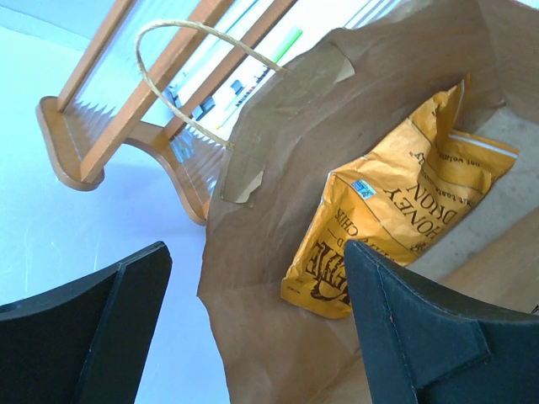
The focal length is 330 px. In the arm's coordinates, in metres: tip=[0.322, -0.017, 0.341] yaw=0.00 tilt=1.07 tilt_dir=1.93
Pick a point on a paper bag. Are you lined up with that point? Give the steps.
Paper bag: at (285, 353)
Spot straight below the gripper: (391, 238)
Offset right in the picture ≈ -0.071 m
Offset up in the picture ≈ -0.104 m
Picture right, in the arm's axes = (cos(yaw), sin(yaw)) = (cos(0.00), sin(0.00)) = (1.000, 0.000)
Picture up, in the arm's axes = (-sin(yaw), cos(yaw)) = (0.000, 1.000)
Move = offset right * picture right + offset up * picture up = -0.071 * (1.000, 0.000) + (-0.104) * (0.000, 1.000) = (-0.071, -0.104) m
Target = tip + move = (0.322, -0.017) + (-0.071, -0.104) = (0.251, -0.121) m
Length of the move = sqrt((-0.071)^2 + (-0.104)^2) = 0.126 m
Lined up (within 0.02 m)? 0.126 >= 0.02, so no
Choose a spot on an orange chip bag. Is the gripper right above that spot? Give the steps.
Orange chip bag: at (397, 198)
Spot straight below the gripper: (391, 238)
Offset right in the picture ≈ 0.015 m
Offset up in the picture ≈ 0.042 m
Picture right, in the arm's axes = (cos(yaw), sin(yaw)) = (cos(0.00), sin(0.00)) = (1.000, 0.000)
Picture up, in the arm's axes = (-sin(yaw), cos(yaw)) = (0.000, 1.000)
Move = offset right * picture right + offset up * picture up = 0.015 * (1.000, 0.000) + 0.042 * (0.000, 1.000) = (0.015, 0.042) m
Target = tip + move = (0.322, -0.017) + (0.015, 0.042) = (0.337, 0.025) m
Length of the move = sqrt(0.015^2 + 0.042^2) = 0.045 m
Lined up (within 0.02 m)? 0.045 >= 0.02, so no
